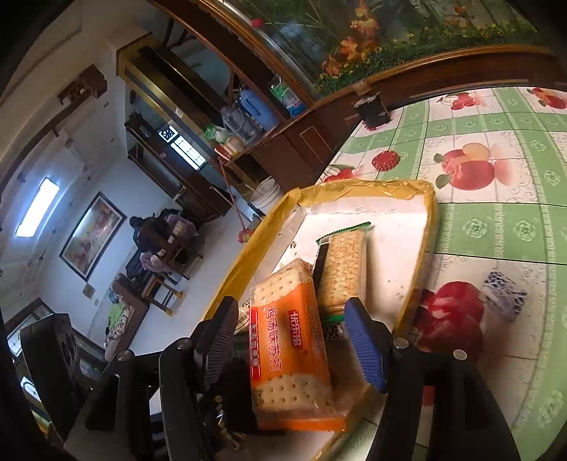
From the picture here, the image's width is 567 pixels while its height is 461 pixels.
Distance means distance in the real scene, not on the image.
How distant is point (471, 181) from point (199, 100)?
2238 mm

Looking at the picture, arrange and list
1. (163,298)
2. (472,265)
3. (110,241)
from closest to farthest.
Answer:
(472,265) → (163,298) → (110,241)

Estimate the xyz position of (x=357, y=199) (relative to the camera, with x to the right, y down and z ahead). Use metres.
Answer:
(0.072, -0.047, 0.221)

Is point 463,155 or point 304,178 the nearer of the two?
point 463,155

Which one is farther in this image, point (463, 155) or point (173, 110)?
point (173, 110)

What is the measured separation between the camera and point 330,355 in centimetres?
13.4

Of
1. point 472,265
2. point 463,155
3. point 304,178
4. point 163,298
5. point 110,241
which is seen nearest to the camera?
point 472,265

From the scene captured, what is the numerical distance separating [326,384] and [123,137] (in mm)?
4736

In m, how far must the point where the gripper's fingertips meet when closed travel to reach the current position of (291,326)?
0.017

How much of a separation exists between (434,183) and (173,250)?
3.225m

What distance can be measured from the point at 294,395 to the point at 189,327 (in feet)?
7.657

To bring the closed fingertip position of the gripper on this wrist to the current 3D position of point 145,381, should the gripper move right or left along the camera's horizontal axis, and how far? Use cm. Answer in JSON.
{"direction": "left", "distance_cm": 5.8}

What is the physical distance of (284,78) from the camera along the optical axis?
1.020 metres

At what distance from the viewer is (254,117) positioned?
53.43 inches

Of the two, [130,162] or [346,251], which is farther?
[130,162]

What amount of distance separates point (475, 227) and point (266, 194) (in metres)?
1.783

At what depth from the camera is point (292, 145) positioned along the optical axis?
1.268m

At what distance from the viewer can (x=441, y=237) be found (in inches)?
6.01

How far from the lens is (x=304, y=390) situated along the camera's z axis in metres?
0.105

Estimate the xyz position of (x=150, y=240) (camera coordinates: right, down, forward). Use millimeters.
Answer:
(-1932, -51, 2591)

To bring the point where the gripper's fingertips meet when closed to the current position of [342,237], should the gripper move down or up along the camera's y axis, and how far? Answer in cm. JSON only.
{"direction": "up", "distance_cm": 4.3}

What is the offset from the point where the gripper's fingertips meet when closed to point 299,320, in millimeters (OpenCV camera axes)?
(5, 11, 2)

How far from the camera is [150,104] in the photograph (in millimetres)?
1597

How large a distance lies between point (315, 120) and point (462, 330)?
4.402ft

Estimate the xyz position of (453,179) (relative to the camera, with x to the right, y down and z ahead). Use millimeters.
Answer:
(172, -68, 174)

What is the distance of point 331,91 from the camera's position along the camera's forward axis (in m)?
1.000

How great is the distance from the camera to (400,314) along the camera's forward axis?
4.13 inches
